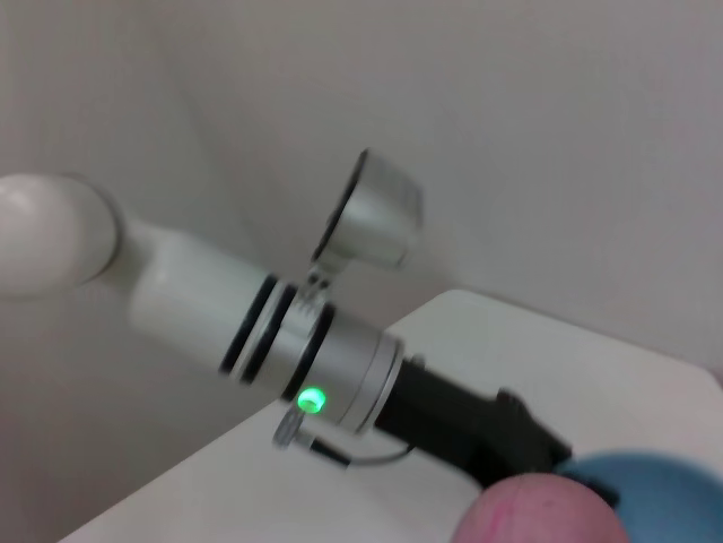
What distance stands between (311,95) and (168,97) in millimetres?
357

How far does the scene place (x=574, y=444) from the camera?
555 mm

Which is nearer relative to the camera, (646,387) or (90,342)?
(646,387)

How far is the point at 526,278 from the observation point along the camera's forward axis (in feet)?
2.41

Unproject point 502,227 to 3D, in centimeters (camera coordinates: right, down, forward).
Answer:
(14.0, -4.8, 72.0)

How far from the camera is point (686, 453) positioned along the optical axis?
502mm

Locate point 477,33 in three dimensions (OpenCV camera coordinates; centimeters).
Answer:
(9.2, -20.4, 58.6)

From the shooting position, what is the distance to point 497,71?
1.953ft

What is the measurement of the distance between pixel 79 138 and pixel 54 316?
0.28 metres

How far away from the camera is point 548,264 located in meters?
0.69

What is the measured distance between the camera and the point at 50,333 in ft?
3.57

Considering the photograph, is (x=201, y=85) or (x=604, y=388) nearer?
(x=604, y=388)

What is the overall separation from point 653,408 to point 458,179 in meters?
0.31

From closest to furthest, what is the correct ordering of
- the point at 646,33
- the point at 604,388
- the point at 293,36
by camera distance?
the point at 646,33 → the point at 604,388 → the point at 293,36

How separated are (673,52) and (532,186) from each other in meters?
0.20

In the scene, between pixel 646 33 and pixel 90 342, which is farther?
pixel 90 342

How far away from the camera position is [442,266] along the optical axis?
86.8 centimetres

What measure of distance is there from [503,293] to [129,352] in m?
0.66

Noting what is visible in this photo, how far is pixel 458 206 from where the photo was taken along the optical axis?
0.76 m

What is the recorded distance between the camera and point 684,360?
59.5 centimetres

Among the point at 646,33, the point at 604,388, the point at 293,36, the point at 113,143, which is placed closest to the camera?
the point at 646,33

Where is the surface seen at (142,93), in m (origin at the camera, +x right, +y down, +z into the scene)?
(-0.366, -0.291, 1.116)

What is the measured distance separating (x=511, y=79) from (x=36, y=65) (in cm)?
75.7
